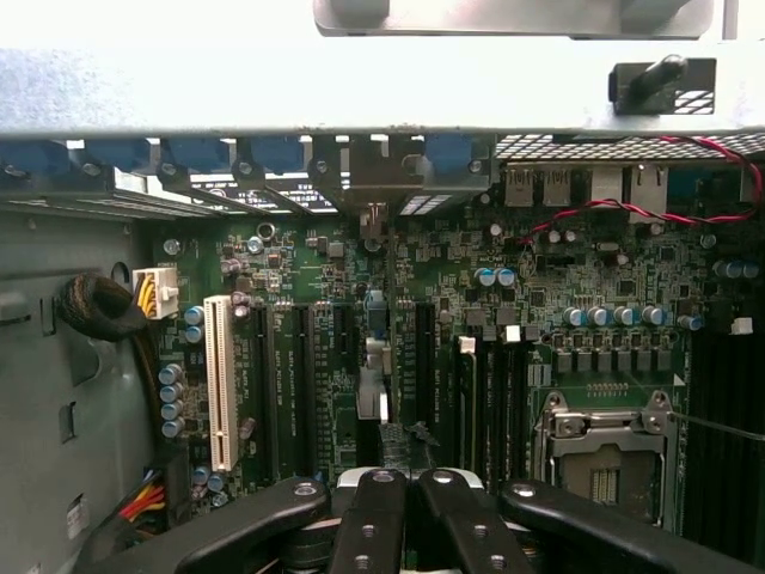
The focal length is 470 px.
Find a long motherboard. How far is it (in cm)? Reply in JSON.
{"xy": [527, 355], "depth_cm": 23.6}
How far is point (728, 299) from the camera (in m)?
0.239
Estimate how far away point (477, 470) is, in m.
0.242
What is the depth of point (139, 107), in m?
0.084
